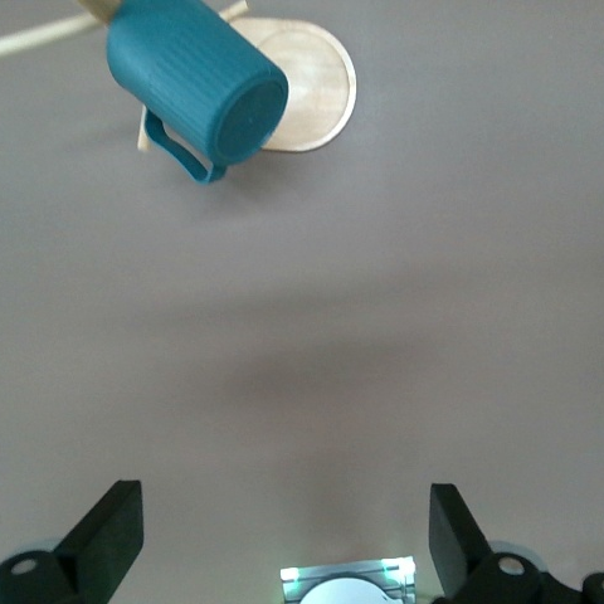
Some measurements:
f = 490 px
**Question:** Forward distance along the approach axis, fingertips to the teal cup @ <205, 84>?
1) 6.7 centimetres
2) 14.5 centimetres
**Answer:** 2)

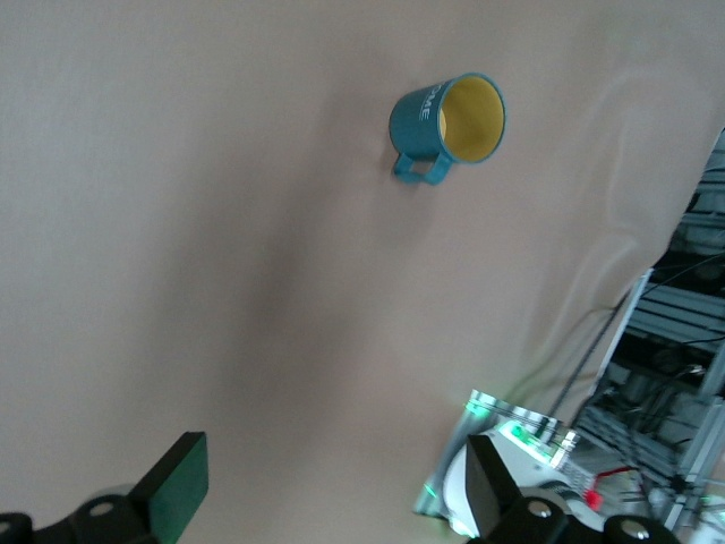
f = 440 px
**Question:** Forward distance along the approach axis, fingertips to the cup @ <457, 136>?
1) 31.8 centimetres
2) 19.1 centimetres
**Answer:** 1)

